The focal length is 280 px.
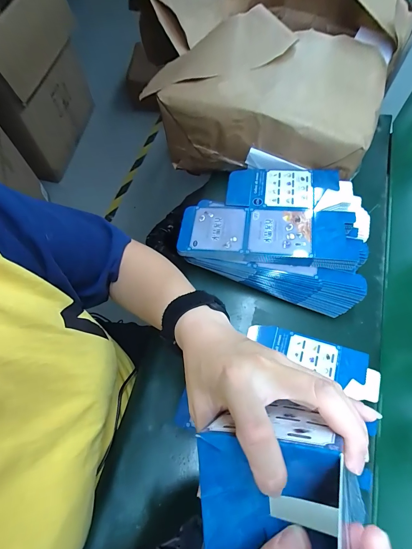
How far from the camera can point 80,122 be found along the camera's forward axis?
1.550 m

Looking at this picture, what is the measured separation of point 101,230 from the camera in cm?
31.4

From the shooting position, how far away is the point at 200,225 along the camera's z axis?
41.2 centimetres

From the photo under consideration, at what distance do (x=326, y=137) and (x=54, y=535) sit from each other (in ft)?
1.654

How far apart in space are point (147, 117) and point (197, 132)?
1.247 m

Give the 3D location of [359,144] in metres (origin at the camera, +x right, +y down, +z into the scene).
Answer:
(0.211, -0.175, 0.392)

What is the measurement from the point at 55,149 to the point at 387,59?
5.012 ft

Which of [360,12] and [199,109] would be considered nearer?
[199,109]

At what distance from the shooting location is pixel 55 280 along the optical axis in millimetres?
243

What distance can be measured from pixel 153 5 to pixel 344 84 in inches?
15.56

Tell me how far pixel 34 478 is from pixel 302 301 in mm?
344

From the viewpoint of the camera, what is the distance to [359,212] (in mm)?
412

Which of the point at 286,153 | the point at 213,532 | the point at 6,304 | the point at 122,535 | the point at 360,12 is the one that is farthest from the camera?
the point at 360,12

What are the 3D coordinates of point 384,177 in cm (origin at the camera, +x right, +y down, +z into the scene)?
(33.0, -17.5, 51.8)

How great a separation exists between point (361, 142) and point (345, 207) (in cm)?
8.7

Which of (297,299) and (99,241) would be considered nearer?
(99,241)

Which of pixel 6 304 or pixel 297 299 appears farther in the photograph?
pixel 297 299

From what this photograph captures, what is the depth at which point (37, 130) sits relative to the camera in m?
1.472

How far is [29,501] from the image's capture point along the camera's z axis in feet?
0.612

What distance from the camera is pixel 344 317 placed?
0.397 metres

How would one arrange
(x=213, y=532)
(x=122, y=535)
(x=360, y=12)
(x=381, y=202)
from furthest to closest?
(x=360, y=12)
(x=381, y=202)
(x=122, y=535)
(x=213, y=532)

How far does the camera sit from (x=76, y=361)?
23.3 cm

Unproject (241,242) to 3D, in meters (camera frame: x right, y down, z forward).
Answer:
(0.050, -0.041, 0.387)
